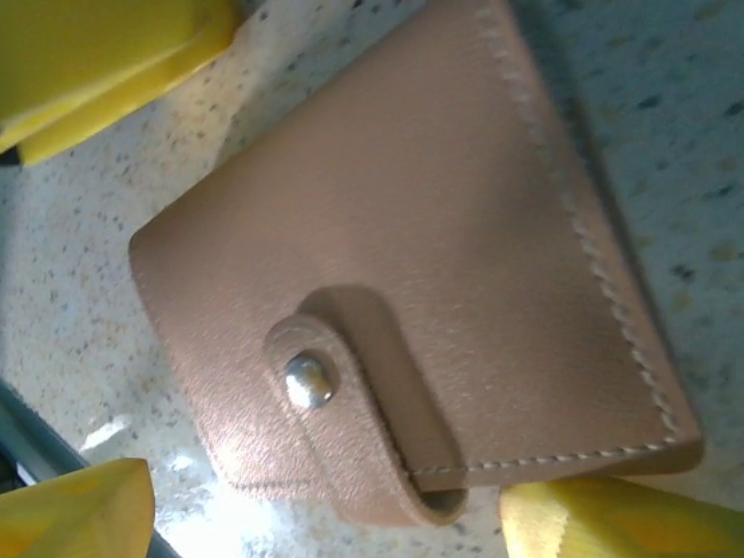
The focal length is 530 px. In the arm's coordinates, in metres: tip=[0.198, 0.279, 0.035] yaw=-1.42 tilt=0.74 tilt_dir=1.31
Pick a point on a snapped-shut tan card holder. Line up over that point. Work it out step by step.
Snapped-shut tan card holder: at (450, 232)
Where the gripper would land: (343, 473)
Offset right in the picture ~ 0.019 m
Offset up in the picture ~ 0.046 m
Picture right, in the arm's axes = (cos(yaw), sin(yaw)) = (cos(-1.42), sin(-1.42)) = (0.150, -0.989)
Picture up, in the arm's axes = (-sin(yaw), cos(yaw)) = (0.989, 0.150)
Move = offset right * picture right + offset up * picture up = 0.019 * (0.150, -0.989) + 0.046 * (0.989, 0.150) = (0.048, -0.012) m
Target = tip + move = (0.198, 0.279) + (0.048, -0.012) = (0.246, 0.267) m
Distance to move = sqrt(0.048**2 + (-0.012)**2) = 0.049 m
Lined up before the move (within 0.02 m)? 0.049 >= 0.02, so no
